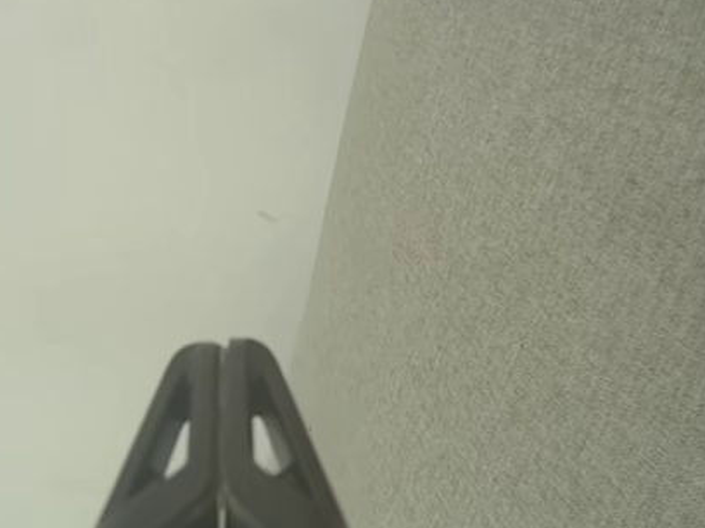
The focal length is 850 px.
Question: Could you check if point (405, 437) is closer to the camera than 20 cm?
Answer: No.

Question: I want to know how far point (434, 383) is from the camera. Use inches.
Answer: 11.8 in.

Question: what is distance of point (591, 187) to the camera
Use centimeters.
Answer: 23.1 cm.

